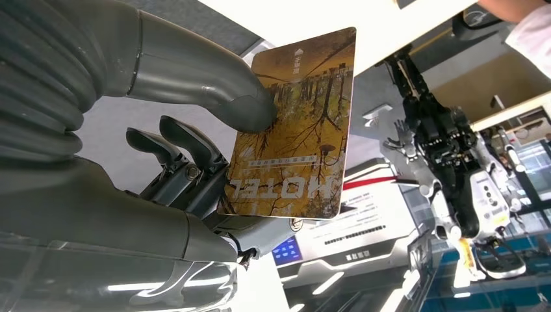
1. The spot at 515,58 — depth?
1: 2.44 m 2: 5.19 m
1
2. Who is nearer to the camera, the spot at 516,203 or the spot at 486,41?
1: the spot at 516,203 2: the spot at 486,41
1
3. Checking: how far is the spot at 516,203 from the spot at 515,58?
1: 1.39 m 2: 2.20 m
1
